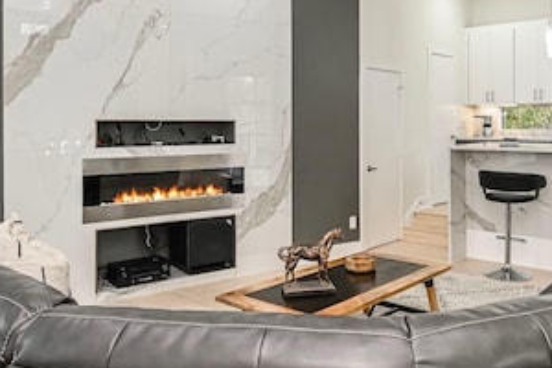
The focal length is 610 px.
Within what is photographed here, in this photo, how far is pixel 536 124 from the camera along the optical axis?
25.0 ft

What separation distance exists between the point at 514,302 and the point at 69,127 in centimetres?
401

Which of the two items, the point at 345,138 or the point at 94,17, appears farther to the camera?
the point at 345,138

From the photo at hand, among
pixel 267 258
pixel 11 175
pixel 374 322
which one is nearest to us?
pixel 374 322

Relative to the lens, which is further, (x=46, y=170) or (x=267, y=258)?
(x=267, y=258)

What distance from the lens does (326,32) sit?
6.09 meters

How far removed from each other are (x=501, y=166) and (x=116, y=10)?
3.55 m

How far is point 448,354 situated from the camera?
109 cm

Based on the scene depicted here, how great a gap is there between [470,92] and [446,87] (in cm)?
41

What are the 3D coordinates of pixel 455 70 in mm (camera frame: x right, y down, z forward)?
(2412, -1520, 7896)

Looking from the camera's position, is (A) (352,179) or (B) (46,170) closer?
(B) (46,170)

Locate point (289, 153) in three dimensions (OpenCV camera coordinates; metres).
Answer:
(0.15, -0.30, 5.89)

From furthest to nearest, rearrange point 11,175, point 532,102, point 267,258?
point 532,102
point 267,258
point 11,175

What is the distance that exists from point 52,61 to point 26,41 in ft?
0.68

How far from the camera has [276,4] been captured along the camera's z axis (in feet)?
18.7

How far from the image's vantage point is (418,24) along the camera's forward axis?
7.18 meters

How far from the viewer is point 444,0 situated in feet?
25.1

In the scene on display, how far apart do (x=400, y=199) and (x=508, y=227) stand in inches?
81.0

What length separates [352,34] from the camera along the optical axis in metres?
6.30

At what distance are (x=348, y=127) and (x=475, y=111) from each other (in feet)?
9.04

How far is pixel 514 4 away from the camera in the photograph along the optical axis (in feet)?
25.6

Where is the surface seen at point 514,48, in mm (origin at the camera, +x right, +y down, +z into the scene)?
(3018, -1713, 7336)

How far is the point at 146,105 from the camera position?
5022mm
